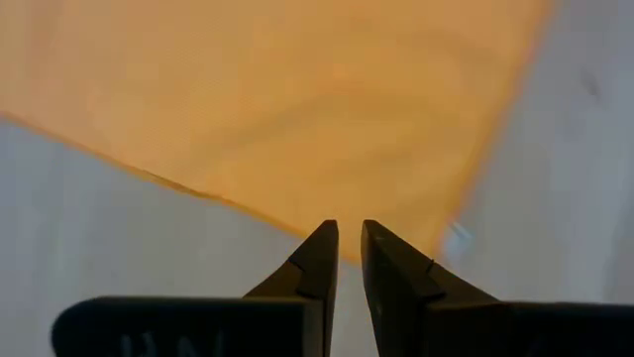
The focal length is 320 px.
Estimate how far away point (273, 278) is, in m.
0.07
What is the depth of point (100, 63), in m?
0.20
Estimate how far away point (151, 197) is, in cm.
20.0
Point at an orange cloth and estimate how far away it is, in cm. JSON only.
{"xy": [309, 108], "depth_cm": 19.5}
